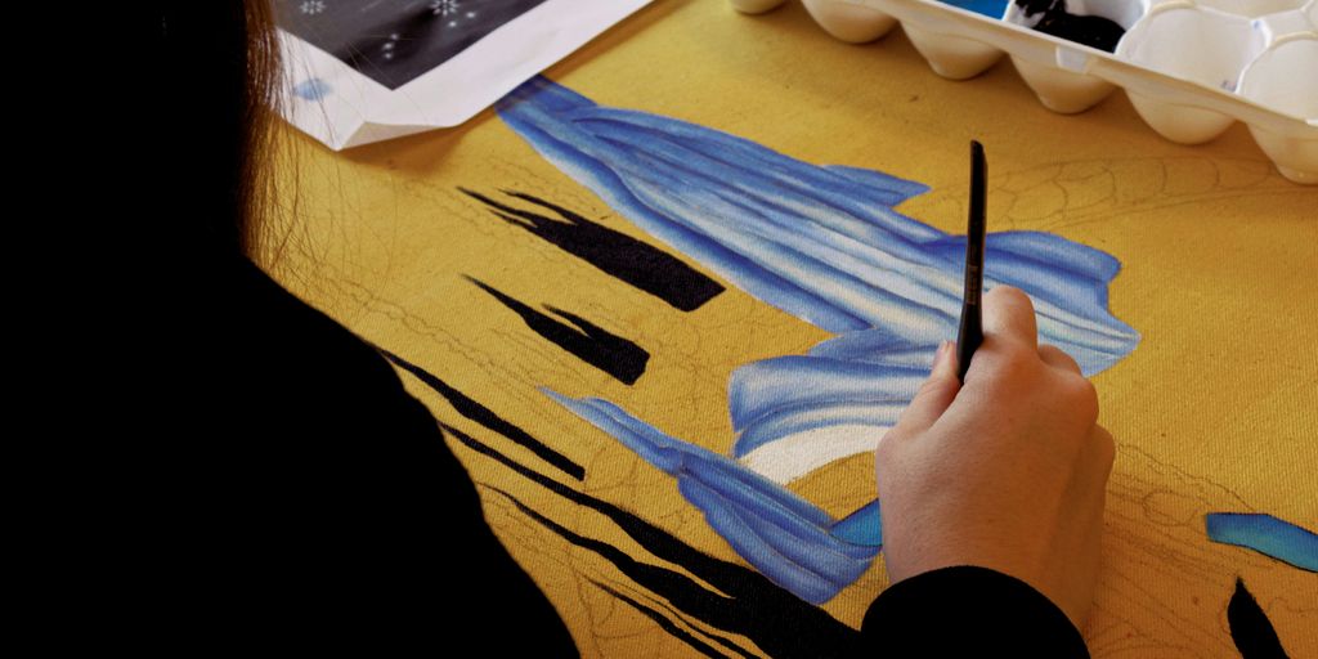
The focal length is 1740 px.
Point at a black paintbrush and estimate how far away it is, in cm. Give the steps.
Position in the image: (973, 264)
Edge pixels: (965, 380), (978, 143)
Size in pixels = sqrt((978 - 965)^2 + (380 - 143)^2) = 237 px
Physical size ≈ 8.5 cm
Depth = focal length * physical size / size in pixels = 1740 * 8.5 / 237 = 62.4 cm
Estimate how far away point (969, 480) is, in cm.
60.4
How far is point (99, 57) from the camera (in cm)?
48.7
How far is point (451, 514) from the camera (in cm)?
54.3
